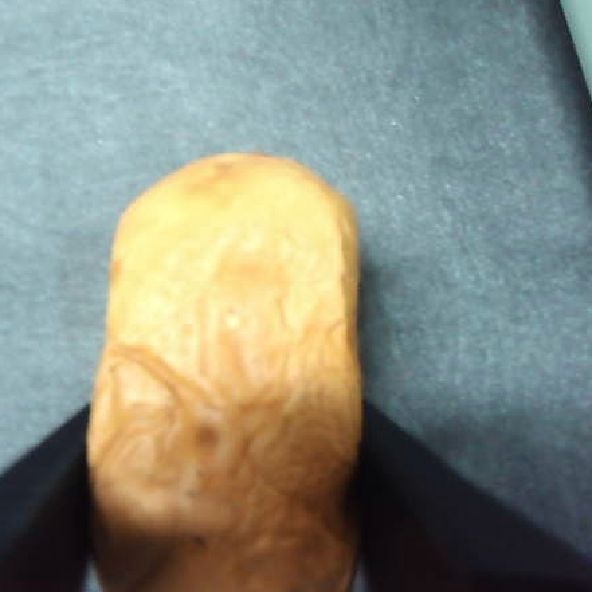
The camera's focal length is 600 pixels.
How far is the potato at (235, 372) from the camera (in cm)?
9.6
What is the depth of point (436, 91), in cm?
16.3
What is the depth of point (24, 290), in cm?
14.6
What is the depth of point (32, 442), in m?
0.139
